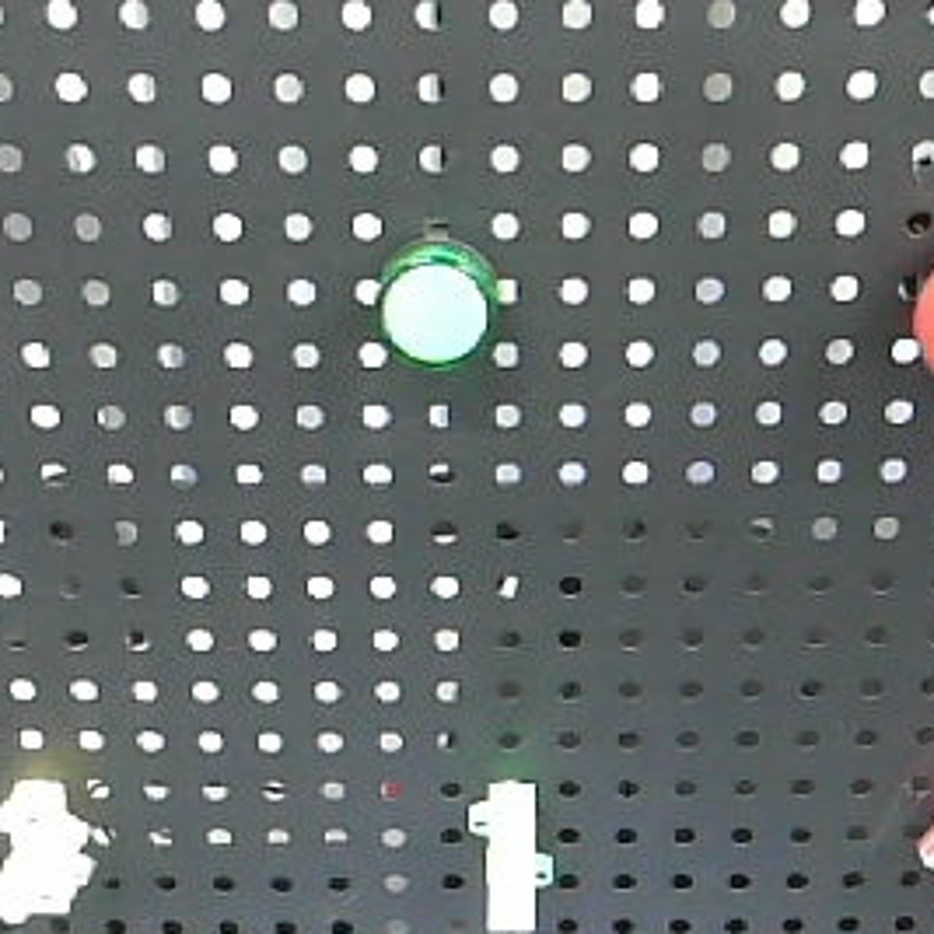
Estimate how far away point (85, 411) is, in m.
0.411
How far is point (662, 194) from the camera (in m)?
0.390
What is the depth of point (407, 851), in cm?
47.2
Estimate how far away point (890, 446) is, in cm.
41.7
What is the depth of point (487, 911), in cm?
47.7
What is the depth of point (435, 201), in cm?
39.0
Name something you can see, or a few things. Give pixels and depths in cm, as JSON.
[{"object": "green round push button", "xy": [439, 306], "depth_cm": 38.9}]
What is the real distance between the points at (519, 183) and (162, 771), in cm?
18.6
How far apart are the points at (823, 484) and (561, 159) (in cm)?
10.3
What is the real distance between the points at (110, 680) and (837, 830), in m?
0.199
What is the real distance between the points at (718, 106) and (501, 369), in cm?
7.9
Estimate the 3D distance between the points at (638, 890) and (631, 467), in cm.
12.9
